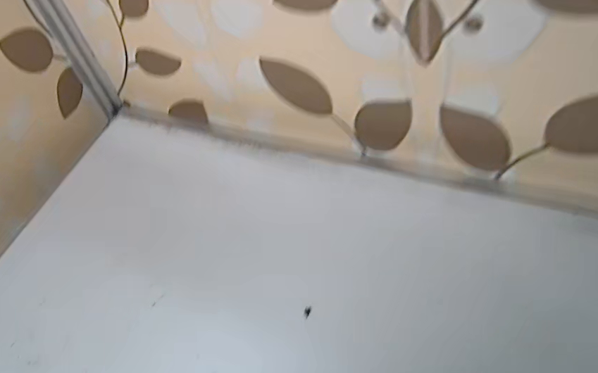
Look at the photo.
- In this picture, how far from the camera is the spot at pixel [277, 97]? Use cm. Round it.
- It's 68 cm away.
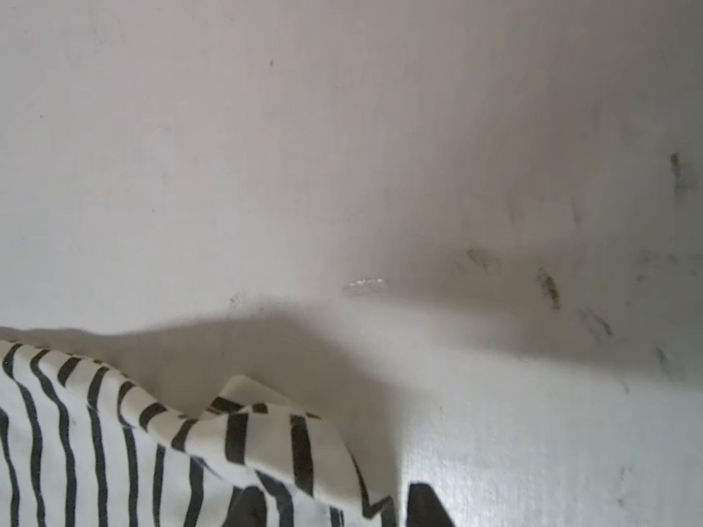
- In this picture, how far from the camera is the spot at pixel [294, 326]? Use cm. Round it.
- It's 14 cm away.
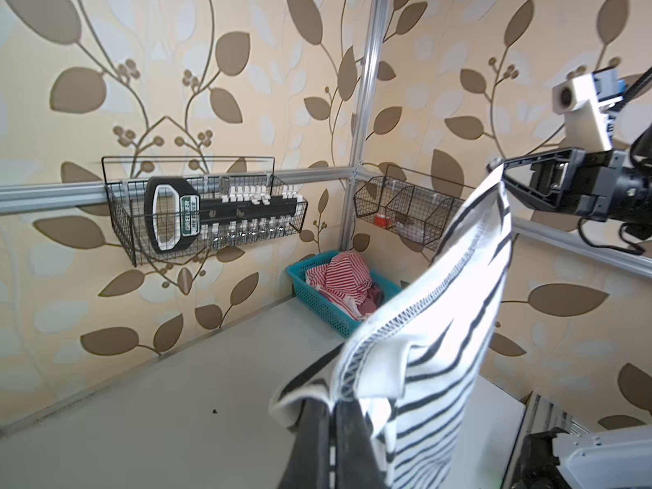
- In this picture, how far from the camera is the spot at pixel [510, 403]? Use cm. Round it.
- It's 70 cm away.
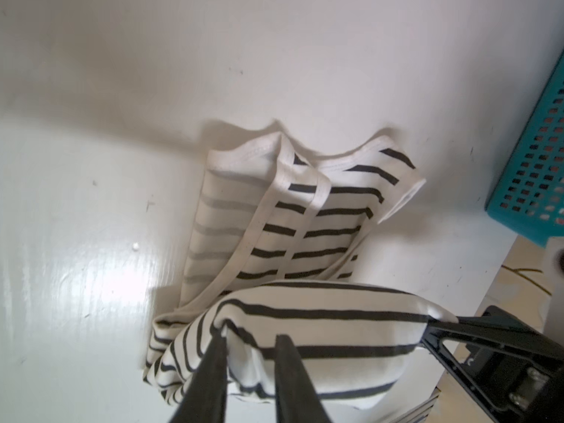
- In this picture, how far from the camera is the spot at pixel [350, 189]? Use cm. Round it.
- It's 22 cm away.
